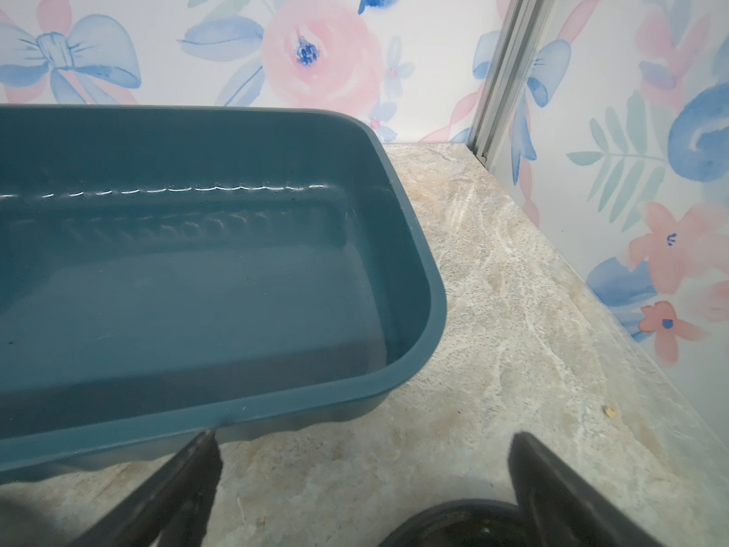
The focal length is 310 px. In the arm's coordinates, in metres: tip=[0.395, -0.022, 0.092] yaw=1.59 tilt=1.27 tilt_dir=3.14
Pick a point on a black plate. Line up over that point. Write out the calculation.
Black plate: pixel (462, 520)
Spot straight below the gripper: (356, 510)
Offset right in the picture ≈ 0.047 m
Offset up in the picture ≈ -0.006 m
Picture right, in the arm's axes = (cos(yaw), sin(yaw)) = (cos(1.59), sin(1.59)) = (-0.019, 1.000)
Picture up, in the arm's axes = (-sin(yaw), cos(yaw)) = (-1.000, -0.019)
Move = offset right · picture right + offset up · picture up = 0.047 · (-0.019, 1.000) + (-0.006) · (-1.000, -0.019) = (0.005, 0.047) m
New position = tip + move = (0.395, -0.022) + (0.005, 0.047) = (0.400, 0.025) m
Length of the move = √(0.005² + 0.047²) = 0.047 m
Lined up before the move (within 0.02 m)? 0.047 ≥ 0.02, so no
